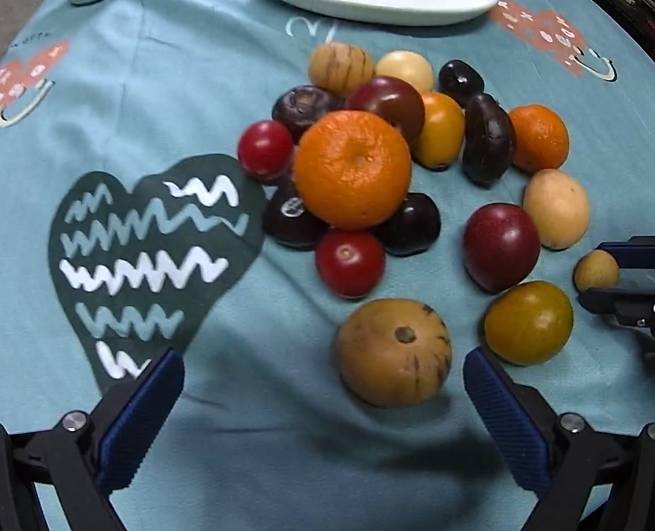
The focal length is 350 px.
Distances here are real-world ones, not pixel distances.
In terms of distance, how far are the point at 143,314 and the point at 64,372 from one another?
5.9cm

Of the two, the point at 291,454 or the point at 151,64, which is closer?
the point at 291,454

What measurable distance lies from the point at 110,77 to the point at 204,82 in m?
0.09

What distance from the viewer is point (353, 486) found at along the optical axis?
12.4cm

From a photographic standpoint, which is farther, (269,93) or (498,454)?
(269,93)

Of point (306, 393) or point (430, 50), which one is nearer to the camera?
point (306, 393)

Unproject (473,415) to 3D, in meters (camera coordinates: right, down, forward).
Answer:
(0.064, 0.067, 0.135)

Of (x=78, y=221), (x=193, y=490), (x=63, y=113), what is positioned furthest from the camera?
(x=63, y=113)

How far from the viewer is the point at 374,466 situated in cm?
12.7

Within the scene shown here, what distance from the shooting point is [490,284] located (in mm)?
144

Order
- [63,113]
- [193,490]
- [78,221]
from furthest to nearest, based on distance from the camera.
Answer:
[63,113] > [78,221] > [193,490]

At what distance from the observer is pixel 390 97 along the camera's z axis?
0.463ft

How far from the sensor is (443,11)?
0.651 ft

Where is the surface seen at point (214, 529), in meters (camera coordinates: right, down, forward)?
(-0.048, 0.116, 0.114)

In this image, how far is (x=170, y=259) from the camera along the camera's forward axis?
15.1 cm

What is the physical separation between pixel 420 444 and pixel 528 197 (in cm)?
13.5

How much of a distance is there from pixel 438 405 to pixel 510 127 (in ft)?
0.47

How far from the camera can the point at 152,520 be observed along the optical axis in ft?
0.37

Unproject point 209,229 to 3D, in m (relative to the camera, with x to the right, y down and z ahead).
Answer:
(-0.054, -0.016, 0.153)

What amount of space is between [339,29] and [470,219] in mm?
189

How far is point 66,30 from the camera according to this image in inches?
9.88

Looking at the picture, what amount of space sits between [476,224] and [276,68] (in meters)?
0.17

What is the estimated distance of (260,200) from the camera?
0.17m
